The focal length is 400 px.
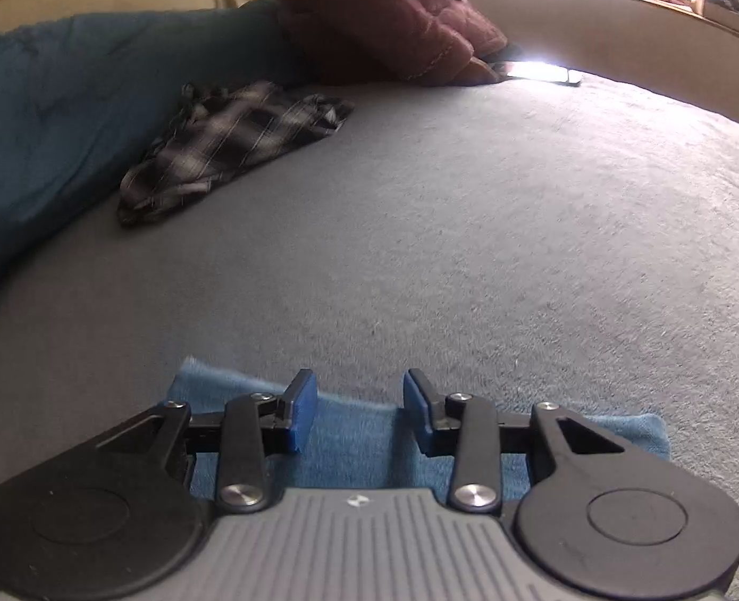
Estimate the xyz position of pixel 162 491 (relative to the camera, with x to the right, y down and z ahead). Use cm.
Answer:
(-3.5, 3.2, 5.5)

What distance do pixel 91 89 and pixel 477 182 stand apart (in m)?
0.51

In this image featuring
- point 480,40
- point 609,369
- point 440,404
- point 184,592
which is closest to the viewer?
point 184,592

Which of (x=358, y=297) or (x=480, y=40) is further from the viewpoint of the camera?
(x=480, y=40)

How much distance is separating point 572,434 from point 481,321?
15.6cm

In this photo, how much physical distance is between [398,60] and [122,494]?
2.076 ft

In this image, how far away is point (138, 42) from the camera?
1.398 ft

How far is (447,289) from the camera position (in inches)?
10.01

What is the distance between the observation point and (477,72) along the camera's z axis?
543mm

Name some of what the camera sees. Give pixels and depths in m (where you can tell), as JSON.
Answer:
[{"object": "bed cover", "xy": [511, 257], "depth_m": 0.267}, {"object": "folded jeans", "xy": [351, 452]}, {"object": "teal quilt", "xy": [22, 135]}, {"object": "plaid garment", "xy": [228, 145], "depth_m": 0.383}]

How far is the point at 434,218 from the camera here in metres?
0.31

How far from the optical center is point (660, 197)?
29.7 centimetres

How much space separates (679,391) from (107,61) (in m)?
0.71

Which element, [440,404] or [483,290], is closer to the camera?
[440,404]

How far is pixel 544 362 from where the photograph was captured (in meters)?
0.20

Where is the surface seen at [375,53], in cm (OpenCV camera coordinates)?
(1.2, -38.6, 53.8)

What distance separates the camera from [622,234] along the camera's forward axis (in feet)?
0.88

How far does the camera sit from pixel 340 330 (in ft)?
0.79
